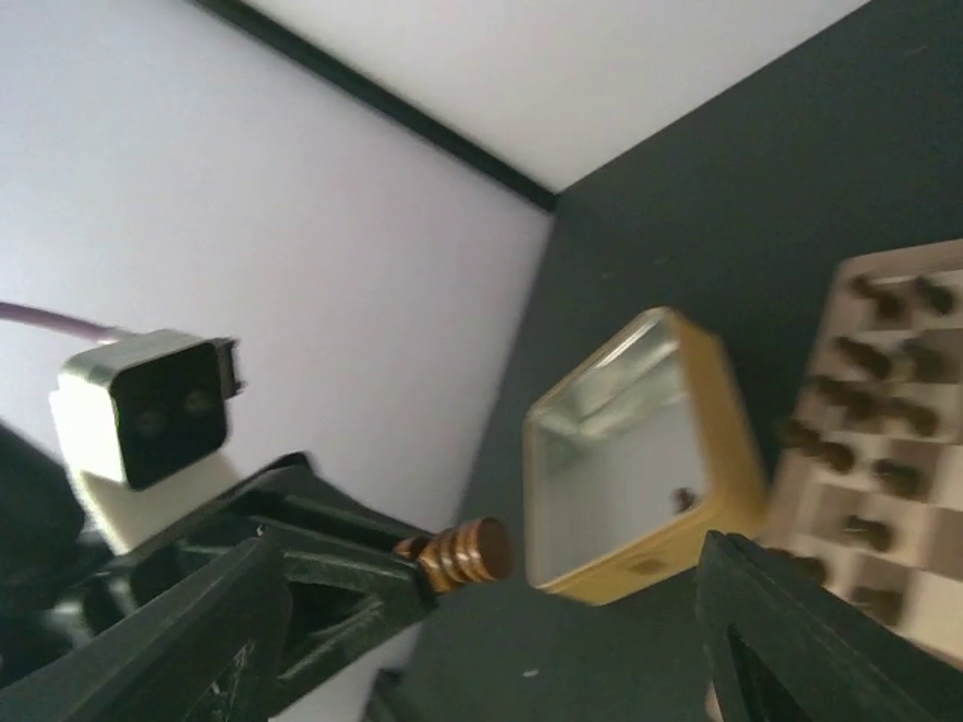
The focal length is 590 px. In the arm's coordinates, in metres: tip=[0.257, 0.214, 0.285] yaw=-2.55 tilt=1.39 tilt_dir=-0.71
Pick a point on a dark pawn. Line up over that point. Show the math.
Dark pawn: at (938, 297)
Spot straight below the gripper: right of the picture
Error right in the picture: about 0.049 m, ignoring height (the point only appears left of the landing spot because of the viewpoint)
Error up in the picture: about 0.193 m
Picture right, in the arm's axes = (cos(yaw), sin(yaw)) = (cos(-2.55), sin(-2.55)) = (-0.830, -0.558)
Picture up, in the arm's axes = (-sin(yaw), cos(yaw)) = (0.558, -0.830)
Move = error right * picture right + error up * picture up = 0.049 * (-0.830, -0.558) + 0.193 * (0.558, -0.830) = (0.067, -0.188) m
Target = tip + move = (0.257, 0.214) + (0.067, -0.188) = (0.324, 0.026) m
Length of the move = sqrt(0.067^2 + (-0.188)^2) = 0.200 m
Lined up before the move (within 0.02 m)? 0.200 >= 0.02, so no
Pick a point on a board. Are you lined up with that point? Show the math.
Board: at (814, 497)
Spot straight below the gripper: right of the picture
Error right in the picture: about -0.057 m
Error up in the picture: about 0.137 m
Picture right, in the arm's axes = (cos(yaw), sin(yaw)) = (cos(-2.55), sin(-2.55)) = (-0.830, -0.558)
Picture up, in the arm's axes = (-sin(yaw), cos(yaw)) = (0.558, -0.830)
Move = error right * picture right + error up * picture up = -0.057 * (-0.830, -0.558) + 0.137 * (0.558, -0.830) = (0.124, -0.082) m
Target = tip + move = (0.257, 0.214) + (0.124, -0.082) = (0.381, 0.132) m
Length of the move = sqrt(0.124^2 + (-0.082)^2) = 0.149 m
Lined up (within 0.02 m)? 0.149 >= 0.02, so no
